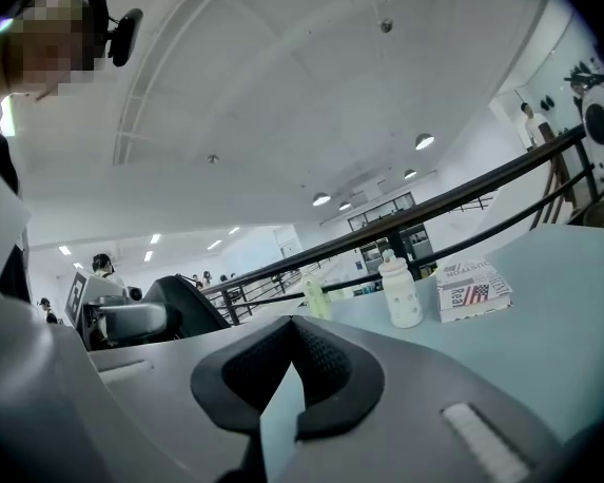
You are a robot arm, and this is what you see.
Identify the one closer to the camera: the spot at [275, 129] or the spot at [377, 185]. Use a full sentence. The nearer to the camera, of the spot at [275, 129] and the spot at [377, 185], is the spot at [275, 129].
What's the distance from my viewpoint to the spot at [296, 177]? Answer in metres. Use a full sentence. The distance between the lens and the spot at [296, 177] is 4.48 meters.
Need depth of the spot at [350, 166] from the camera. Answer in metres. Use a full sentence. In this image, the depth of the spot at [350, 166] is roughly 4.87 meters.
What's the camera's distance to the spot at [163, 118]? Answer in metres. Use a full sentence. Measured from the camera, the spot at [163, 118] is 1.51 meters away.
Camera distance of the spot at [421, 145]? Answer in metres. Use a full sentence. Relative to the camera, the spot at [421, 145] sits at a depth of 2.90 meters.
I want to know how far the spot at [188, 140] is from the camera. Answer in metres. Use a full sentence. The camera sees the spot at [188, 140] at a depth of 2.08 meters.
